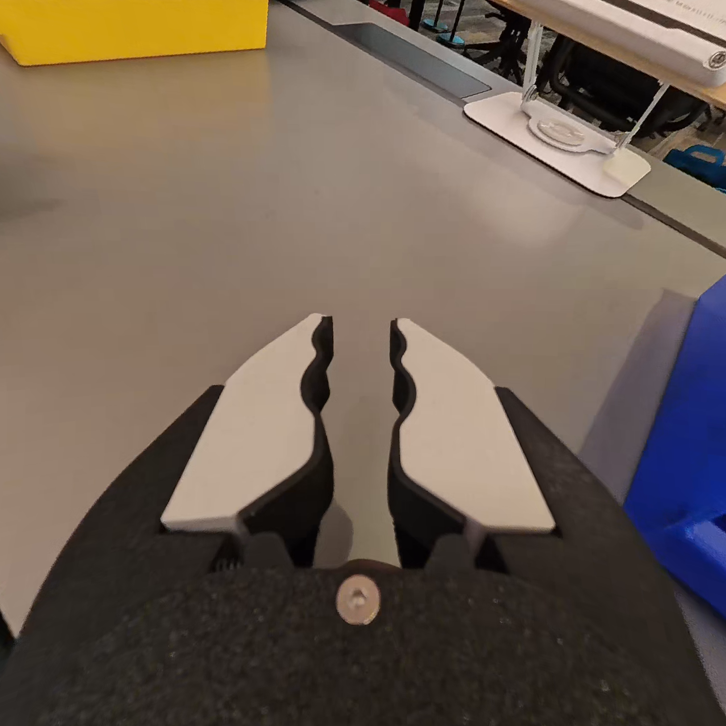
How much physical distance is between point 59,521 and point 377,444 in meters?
0.142

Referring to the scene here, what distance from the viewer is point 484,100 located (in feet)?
1.595

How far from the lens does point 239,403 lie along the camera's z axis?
87 mm

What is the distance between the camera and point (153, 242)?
0.241m

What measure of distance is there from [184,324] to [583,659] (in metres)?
0.221

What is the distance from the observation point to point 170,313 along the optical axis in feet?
0.700

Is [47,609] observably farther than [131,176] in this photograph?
No

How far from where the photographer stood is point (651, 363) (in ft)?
0.885

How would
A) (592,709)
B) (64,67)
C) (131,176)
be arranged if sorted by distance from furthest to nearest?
1. (64,67)
2. (131,176)
3. (592,709)

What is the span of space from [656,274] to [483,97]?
0.357m

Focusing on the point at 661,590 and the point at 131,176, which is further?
the point at 131,176

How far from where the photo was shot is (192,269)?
23.5cm

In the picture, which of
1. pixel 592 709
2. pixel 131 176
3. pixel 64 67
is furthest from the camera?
pixel 64 67

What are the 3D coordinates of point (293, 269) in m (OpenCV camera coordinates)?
(-0.050, -0.067, 0.252)

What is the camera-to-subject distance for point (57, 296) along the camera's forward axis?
204 mm

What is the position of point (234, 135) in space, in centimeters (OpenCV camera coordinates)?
(-12.2, -21.4, 32.8)

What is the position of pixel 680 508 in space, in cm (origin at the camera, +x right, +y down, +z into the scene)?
(13.4, 6.2, 15.6)

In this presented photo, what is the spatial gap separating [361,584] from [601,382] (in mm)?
259

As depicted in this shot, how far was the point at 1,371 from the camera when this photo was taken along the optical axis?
0.579 ft

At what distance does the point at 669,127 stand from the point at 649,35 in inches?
60.02

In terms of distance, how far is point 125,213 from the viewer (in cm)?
24.9

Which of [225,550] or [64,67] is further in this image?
[64,67]

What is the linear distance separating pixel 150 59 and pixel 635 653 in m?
0.561
